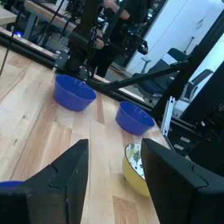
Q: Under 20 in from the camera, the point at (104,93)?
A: nope
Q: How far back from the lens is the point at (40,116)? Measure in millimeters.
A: ~422 mm
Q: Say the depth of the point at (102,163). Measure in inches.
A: ~15.8 in
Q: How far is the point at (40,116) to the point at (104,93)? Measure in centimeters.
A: ~35.0 cm
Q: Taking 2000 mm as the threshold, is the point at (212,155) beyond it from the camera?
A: yep
